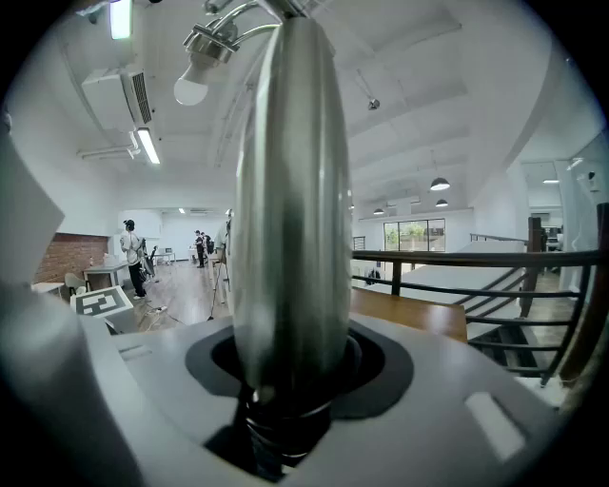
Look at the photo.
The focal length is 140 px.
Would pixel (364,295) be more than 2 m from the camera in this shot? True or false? false
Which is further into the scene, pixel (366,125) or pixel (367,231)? pixel (367,231)
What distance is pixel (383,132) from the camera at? 2.72 m
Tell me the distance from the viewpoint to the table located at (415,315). 0.57 m
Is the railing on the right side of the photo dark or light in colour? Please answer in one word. Dark
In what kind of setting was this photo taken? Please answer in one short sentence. The photo was taken in a large indoor room with white walls and a wooden floor.
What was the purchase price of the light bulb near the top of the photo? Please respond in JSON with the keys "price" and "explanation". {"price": null, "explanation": "The purchase price of the light bulb cannot be determined from the photo."}
